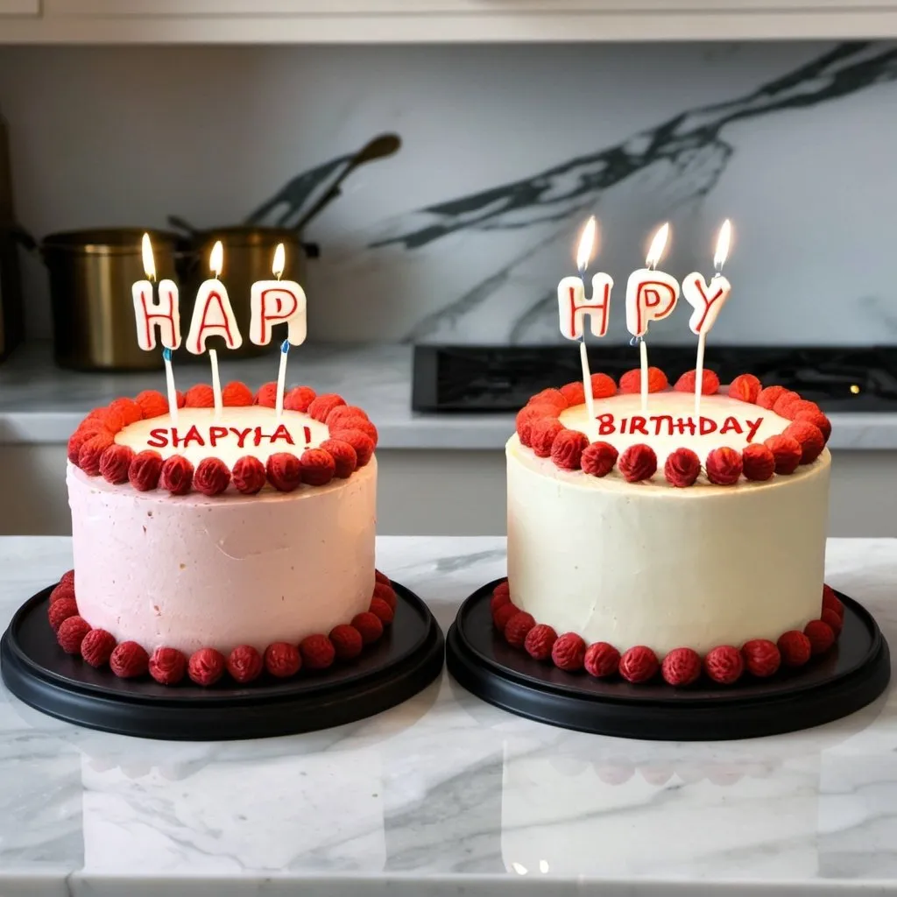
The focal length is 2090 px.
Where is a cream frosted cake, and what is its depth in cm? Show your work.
Position in the image: (667, 529)
Opposite edges: (509, 529), (823, 532)
Size in pixels = sqrt((823 - 509)^2 + (532 - 529)^2) = 314 px
True size: about 19.6 cm
Depth = focal length * true size / size in pixels = 2090 * 19.6 / 314 = 130.5 cm
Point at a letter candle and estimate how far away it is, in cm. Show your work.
Position in the image: (585, 307)
Opposite edges: (589, 219), (590, 438)
Size in pixels = sqrt((590 - 589)^2 + (438 - 219)^2) = 219 px
True size: about 14.0 cm
Depth = focal length * true size / size in pixels = 2090 * 14.0 / 219 = 133.6 cm
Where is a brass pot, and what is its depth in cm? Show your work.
Position in the image: (103, 296)
Opposite edges: (88, 370), (117, 228)
Size in pixels = sqrt((117 - 88)^2 + (370 - 228)^2) = 145 px
True size: about 15.1 cm
Depth = focal length * true size / size in pixels = 2090 * 15.1 / 145 = 217.6 cm
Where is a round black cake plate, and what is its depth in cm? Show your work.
Position in the image: (665, 702)
Opposite edges: (456, 680), (880, 690)
Size in pixels = sqrt((880 - 456)^2 + (690 - 680)^2) = 424 px
True size: about 26.0 cm
Depth = focal length * true size / size in pixels = 2090 * 26.0 / 424 = 128.2 cm
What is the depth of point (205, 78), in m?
2.334
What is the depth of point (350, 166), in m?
2.358
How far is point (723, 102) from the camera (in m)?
2.311
